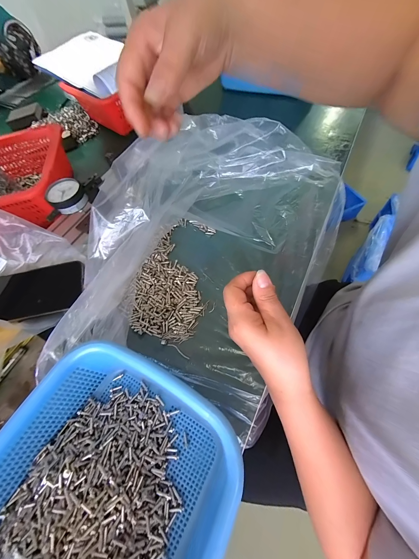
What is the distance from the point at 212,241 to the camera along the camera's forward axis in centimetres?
35.8

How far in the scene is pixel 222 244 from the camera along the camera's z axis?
34.7cm

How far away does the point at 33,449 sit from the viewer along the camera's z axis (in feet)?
0.72

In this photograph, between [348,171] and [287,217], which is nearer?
[287,217]

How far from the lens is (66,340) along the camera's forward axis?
238 mm

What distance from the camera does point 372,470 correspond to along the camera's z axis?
0.20m

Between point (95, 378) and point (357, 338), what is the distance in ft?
1.02

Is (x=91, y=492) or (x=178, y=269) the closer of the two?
(x=91, y=492)

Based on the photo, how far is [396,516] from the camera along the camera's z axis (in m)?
0.18

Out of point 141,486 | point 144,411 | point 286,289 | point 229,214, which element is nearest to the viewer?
point 141,486

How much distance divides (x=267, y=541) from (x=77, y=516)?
3.340 ft

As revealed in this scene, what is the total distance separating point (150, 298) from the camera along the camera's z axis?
0.32 metres

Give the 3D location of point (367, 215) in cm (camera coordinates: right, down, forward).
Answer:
(101.7, -41.0, 136.7)

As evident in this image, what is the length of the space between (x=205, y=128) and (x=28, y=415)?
454mm

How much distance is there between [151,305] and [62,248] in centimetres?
18.1

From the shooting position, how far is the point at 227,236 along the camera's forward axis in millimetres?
350

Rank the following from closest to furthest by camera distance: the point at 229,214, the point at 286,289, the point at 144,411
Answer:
the point at 144,411
the point at 286,289
the point at 229,214

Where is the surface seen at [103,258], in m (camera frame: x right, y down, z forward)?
(-0.158, -0.032, 0.318)

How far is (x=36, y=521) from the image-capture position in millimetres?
188

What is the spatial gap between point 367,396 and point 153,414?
22.7cm

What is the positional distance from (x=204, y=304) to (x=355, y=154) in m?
1.30

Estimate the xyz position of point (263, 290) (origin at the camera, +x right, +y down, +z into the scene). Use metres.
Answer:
(0.057, 0.012, 0.225)

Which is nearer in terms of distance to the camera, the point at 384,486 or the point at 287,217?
the point at 384,486
